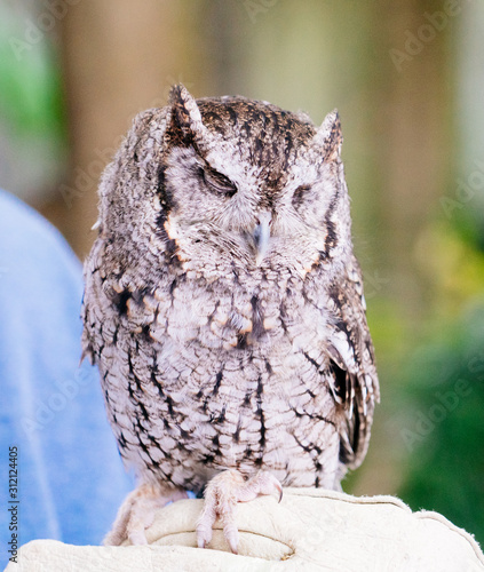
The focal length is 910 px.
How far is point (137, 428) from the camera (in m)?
0.383
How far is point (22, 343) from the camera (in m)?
0.438
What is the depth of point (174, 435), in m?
0.376
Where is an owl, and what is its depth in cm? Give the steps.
Location: (227, 309)
Opposite edges: (227, 96), (233, 549)
Size in the image = sqrt((233 - 227)**2 + (549 - 96)**2) = 453 px
Real size ~ 18.0 cm
Depth = focal length * real size / size in the image = 910 * 18.0 / 453 = 36.2 cm
